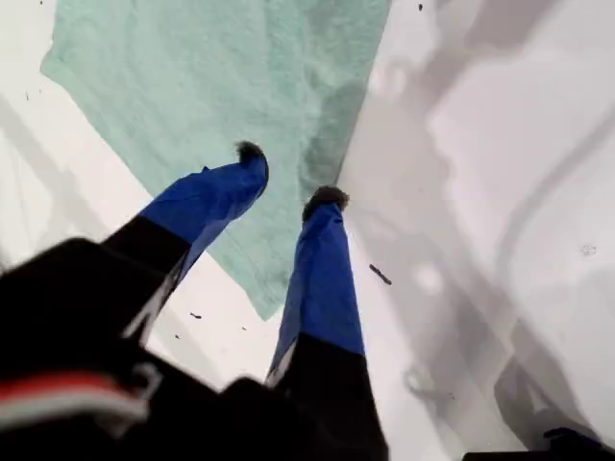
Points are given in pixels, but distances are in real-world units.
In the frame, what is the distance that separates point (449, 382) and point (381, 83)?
0.166m

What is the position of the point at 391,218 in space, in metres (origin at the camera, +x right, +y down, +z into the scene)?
(0.048, -0.007, 0.257)

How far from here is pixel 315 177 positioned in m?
0.274

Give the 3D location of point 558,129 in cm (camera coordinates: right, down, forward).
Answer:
(10.3, -4.1, 19.4)

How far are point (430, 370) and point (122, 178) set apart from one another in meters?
0.263

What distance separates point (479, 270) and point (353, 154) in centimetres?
9.0

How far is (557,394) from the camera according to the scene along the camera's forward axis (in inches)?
8.84

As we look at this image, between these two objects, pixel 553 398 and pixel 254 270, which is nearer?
pixel 553 398

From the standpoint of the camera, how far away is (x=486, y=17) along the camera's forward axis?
0.195m

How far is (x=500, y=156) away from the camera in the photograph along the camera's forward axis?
0.688 feet

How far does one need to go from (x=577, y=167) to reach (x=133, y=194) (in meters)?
0.297

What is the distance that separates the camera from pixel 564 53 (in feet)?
0.605

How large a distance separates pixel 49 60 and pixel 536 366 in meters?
0.396

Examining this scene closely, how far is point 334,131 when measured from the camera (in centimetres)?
25.5

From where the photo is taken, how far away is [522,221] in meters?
0.212

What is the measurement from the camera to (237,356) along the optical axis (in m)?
0.350

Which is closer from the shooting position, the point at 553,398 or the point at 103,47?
the point at 553,398

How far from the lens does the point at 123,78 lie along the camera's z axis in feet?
1.066

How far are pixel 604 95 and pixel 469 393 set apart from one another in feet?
0.527

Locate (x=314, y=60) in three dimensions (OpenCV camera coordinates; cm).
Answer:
(0.5, -8.7, 24.1)

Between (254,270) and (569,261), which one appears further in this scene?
(254,270)
